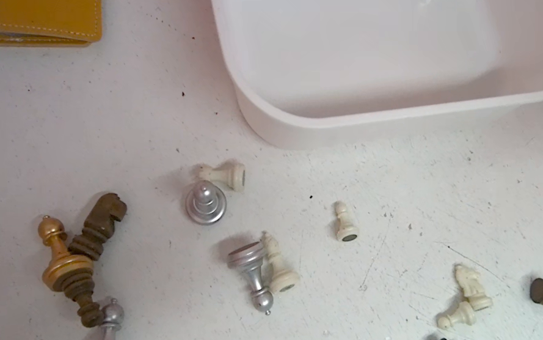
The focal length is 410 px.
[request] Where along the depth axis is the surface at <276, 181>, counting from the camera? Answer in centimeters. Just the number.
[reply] 28.4
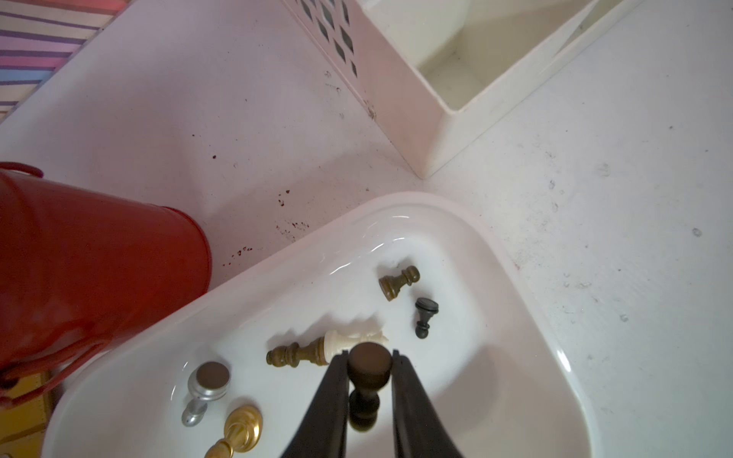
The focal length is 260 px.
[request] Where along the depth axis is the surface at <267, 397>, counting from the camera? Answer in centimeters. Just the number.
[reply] 18.0
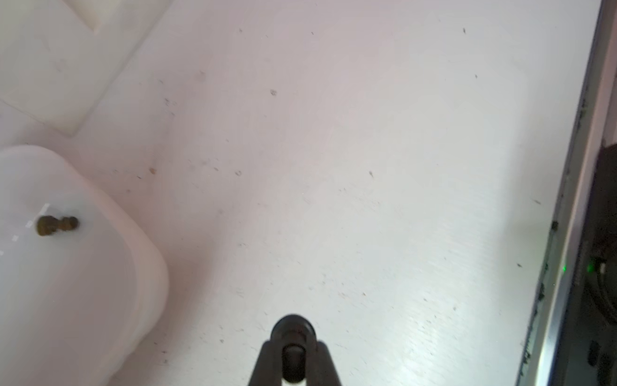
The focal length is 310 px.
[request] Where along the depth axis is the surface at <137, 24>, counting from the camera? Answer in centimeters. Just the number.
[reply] 28.2
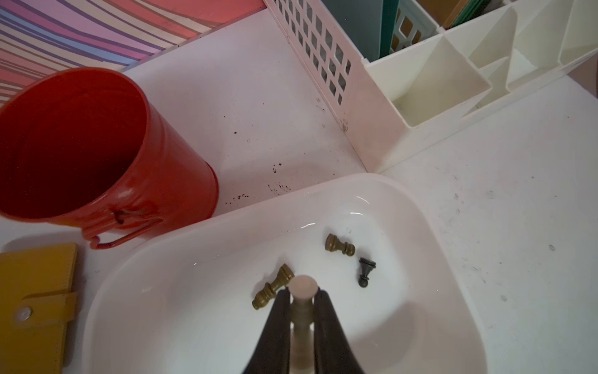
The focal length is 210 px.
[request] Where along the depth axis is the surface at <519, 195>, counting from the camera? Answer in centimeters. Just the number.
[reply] 23.1
